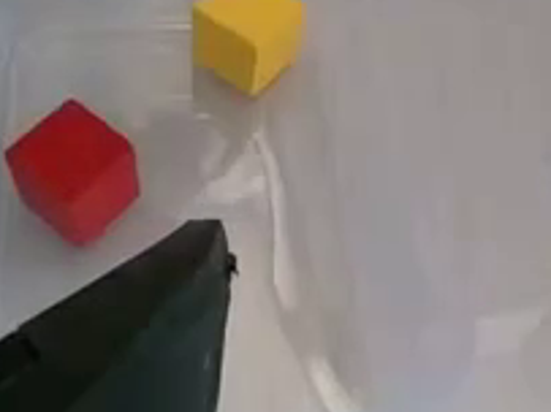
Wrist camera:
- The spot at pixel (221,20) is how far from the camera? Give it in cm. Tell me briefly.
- The distance between the lens and the spot at pixel (221,20) is 31.9cm.
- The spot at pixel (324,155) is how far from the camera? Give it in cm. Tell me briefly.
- The distance between the lens and the spot at pixel (324,155) is 33.2cm.
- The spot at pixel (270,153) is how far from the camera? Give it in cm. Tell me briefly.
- The distance between the lens and the spot at pixel (270,153) is 33.1cm.
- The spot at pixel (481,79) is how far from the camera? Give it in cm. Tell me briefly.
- The distance between the lens and the spot at pixel (481,79) is 35.5cm.
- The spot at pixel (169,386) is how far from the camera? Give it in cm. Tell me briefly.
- The distance between the lens and the spot at pixel (169,386) is 9.0cm.
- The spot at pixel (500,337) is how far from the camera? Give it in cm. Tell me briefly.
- The distance between the lens and the spot at pixel (500,337) is 30.0cm.
